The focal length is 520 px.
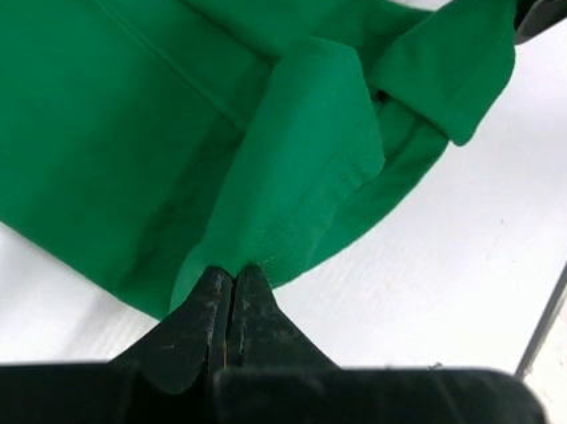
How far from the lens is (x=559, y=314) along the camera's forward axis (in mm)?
413

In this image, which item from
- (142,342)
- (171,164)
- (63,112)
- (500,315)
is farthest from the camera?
(500,315)

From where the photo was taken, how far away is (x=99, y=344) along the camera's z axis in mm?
252

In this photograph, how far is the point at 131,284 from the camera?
0.841 feet

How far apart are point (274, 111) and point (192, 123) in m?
0.078

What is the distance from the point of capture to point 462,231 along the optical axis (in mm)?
366

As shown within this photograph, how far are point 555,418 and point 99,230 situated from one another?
0.372m

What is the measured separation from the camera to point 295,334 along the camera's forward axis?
92mm

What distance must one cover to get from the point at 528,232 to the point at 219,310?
355 millimetres

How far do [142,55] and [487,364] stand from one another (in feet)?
1.026

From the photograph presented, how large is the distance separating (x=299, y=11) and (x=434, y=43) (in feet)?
0.277

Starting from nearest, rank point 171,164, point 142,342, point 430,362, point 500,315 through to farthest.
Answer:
1. point 142,342
2. point 171,164
3. point 430,362
4. point 500,315

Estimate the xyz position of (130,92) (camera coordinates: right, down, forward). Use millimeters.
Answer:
(-74, -58, 249)

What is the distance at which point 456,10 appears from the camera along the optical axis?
24.5cm

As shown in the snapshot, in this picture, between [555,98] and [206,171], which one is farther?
[555,98]

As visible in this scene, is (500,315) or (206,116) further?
(500,315)

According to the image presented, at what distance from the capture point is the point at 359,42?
0.312m

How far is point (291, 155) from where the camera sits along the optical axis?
0.197 m

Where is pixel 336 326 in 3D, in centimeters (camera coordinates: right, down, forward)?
(3.2, 6.9, 31.8)

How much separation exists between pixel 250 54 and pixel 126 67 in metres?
0.071

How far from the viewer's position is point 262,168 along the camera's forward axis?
187 mm

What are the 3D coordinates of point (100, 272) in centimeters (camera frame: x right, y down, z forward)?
(-8.9, 2.9, 24.9)

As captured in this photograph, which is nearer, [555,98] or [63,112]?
[63,112]
